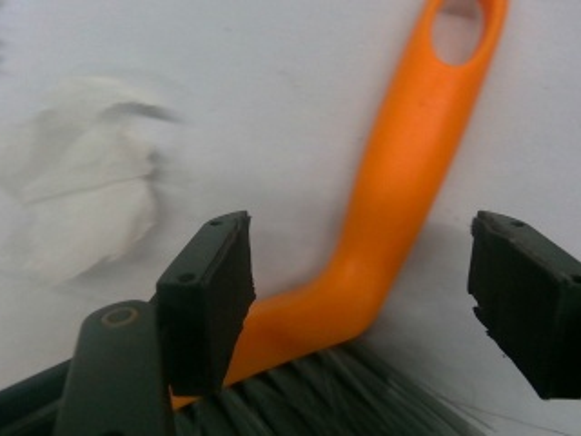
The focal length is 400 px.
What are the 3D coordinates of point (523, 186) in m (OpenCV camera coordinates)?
(0.072, -0.010, 0.114)

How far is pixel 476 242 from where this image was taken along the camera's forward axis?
89 mm

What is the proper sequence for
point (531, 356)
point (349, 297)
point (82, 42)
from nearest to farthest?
point (531, 356) → point (349, 297) → point (82, 42)

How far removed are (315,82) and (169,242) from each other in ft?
0.22

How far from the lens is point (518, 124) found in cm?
11.4

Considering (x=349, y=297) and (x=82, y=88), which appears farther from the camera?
(x=82, y=88)

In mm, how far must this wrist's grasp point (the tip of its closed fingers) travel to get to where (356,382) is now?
44

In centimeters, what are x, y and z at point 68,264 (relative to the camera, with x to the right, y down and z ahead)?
(-7.1, 1.5, 13.4)

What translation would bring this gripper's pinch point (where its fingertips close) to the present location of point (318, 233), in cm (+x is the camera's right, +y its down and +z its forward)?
(-1.0, -0.2, 1.3)

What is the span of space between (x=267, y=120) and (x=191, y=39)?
0.04 m

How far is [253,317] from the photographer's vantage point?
10.3 centimetres

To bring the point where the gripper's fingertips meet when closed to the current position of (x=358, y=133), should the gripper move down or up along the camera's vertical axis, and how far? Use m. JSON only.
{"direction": "up", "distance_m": 0.032}

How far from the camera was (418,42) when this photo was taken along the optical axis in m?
0.10

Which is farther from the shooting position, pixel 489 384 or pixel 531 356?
pixel 489 384

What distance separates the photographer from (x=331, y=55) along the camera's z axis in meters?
0.12

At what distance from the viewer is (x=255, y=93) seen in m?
0.12

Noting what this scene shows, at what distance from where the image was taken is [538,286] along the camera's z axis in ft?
0.22

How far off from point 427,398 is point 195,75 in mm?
124

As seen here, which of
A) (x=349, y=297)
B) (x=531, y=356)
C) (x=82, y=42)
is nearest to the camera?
(x=531, y=356)

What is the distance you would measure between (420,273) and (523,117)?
0.06 m

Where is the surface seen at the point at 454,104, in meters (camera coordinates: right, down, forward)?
(0.043, -0.030, 0.100)

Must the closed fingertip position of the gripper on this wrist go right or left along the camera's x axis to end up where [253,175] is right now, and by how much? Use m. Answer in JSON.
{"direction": "left", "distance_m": 0.030}

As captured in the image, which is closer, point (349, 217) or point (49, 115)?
point (349, 217)

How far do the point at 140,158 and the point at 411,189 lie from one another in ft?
0.28

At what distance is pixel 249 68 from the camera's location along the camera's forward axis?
0.12 metres

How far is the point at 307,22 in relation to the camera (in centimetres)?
12.0
